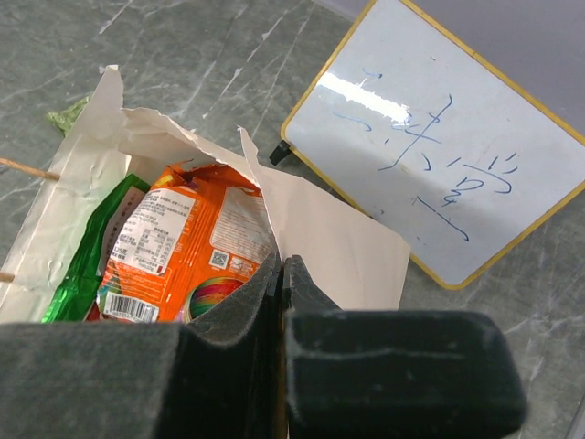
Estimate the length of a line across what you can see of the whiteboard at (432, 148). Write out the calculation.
True span: about 29.7 cm
Endpoints: (325, 65), (533, 227)
Span in the image = sqrt((533 - 325)^2 + (227 - 65)^2) = 264 px
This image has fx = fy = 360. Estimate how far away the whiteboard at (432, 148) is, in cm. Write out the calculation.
Depth = focal length * true span / span in the image = 360 * 29.7 / 264 = 40.5 cm
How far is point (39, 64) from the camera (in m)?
0.544
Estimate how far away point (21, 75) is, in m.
0.541
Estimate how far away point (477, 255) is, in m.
0.411
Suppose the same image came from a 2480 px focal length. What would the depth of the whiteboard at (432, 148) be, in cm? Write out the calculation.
Depth = focal length * true span / span in the image = 2480 * 29.7 / 264 = 279.0 cm
